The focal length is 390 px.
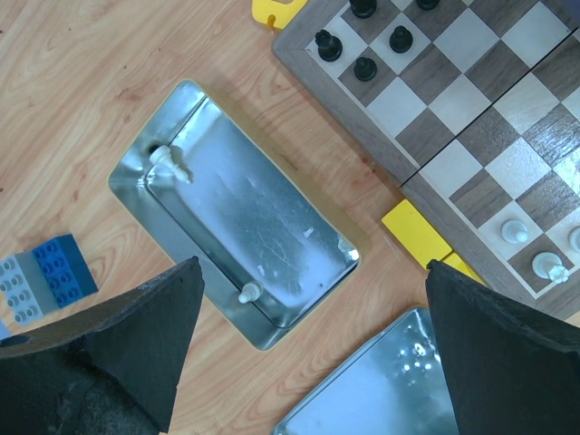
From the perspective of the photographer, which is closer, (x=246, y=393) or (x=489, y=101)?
(x=489, y=101)

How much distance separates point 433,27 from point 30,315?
42.1cm

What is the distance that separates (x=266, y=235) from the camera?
0.340 metres

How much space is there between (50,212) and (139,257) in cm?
11.0

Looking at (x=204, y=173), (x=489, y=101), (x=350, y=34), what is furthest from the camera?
(x=204, y=173)

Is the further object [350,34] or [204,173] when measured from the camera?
[204,173]

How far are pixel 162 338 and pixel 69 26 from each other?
1.236 ft

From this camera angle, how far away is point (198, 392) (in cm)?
38.3

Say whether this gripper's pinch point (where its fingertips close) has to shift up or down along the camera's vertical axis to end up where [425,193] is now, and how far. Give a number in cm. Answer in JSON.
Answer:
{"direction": "up", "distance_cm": 3.6}

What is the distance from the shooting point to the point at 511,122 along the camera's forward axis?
24.9cm

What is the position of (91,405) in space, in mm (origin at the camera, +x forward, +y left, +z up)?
(78, 38, -37)

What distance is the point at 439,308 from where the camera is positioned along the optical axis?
0.429 ft

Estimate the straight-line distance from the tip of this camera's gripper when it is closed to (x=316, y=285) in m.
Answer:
0.187

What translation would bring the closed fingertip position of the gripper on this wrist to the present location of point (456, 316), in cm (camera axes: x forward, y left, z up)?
(-3.5, -4.1, -1.1)

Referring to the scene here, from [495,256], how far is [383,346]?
0.381 feet

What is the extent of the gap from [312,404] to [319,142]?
0.749 ft

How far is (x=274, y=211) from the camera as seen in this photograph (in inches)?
13.19

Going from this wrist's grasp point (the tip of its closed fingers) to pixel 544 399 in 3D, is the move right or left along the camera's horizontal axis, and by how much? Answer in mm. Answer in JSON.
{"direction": "right", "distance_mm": 39}

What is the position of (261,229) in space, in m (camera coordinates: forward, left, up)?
(0.340, 0.024, -0.011)

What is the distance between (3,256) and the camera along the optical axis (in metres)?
0.437

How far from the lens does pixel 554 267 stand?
0.229 meters

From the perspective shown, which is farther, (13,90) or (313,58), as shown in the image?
(13,90)

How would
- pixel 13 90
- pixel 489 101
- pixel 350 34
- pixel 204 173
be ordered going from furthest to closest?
1. pixel 13 90
2. pixel 204 173
3. pixel 350 34
4. pixel 489 101

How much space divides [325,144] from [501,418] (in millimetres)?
254

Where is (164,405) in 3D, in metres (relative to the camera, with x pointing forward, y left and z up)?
(0.115, 0.036, -0.054)

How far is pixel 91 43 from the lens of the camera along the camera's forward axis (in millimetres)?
371

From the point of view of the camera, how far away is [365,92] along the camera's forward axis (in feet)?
0.907
